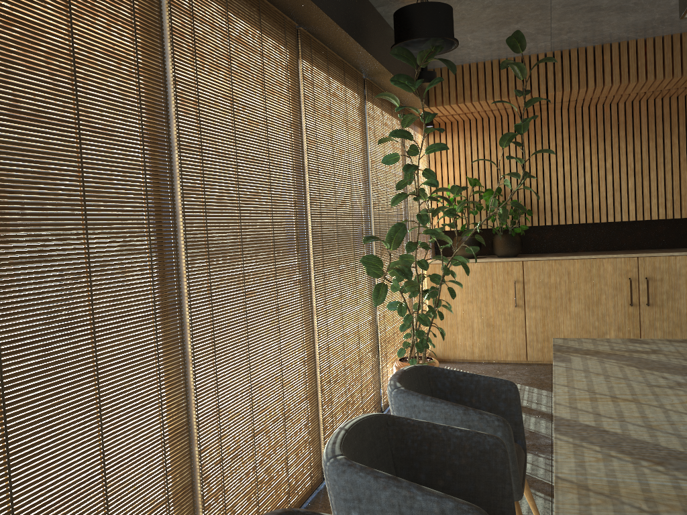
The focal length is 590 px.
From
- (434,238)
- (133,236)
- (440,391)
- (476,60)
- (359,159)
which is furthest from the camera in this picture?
(476,60)

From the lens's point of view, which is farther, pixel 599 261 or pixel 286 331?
pixel 599 261

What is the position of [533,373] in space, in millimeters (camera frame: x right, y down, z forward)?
(2126, 1298, 6675)

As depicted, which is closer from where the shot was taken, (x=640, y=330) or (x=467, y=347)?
(x=640, y=330)

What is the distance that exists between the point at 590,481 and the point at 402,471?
3.06 feet

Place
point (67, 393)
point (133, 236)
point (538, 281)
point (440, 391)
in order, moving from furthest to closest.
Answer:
point (538, 281), point (440, 391), point (133, 236), point (67, 393)

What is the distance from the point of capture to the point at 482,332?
7.28 m

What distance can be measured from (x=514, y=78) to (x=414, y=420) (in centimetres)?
513

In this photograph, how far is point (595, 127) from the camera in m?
7.28

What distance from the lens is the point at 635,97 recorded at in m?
6.98

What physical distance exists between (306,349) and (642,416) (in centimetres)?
207

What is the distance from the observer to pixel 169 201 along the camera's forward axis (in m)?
2.51

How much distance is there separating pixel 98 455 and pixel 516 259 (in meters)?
5.83

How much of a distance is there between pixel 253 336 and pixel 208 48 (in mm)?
1465

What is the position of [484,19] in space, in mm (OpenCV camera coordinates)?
(1231, -2088, 5210)

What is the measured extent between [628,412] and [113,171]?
2.20m

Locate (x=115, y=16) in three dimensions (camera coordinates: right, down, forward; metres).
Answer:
(-0.86, -0.91, 2.24)

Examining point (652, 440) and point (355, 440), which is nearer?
point (652, 440)

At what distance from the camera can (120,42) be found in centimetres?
226

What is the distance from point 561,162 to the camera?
7.43 m

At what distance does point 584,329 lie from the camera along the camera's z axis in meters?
6.89

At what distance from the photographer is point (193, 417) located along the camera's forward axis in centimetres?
266

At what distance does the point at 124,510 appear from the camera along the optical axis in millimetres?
2186
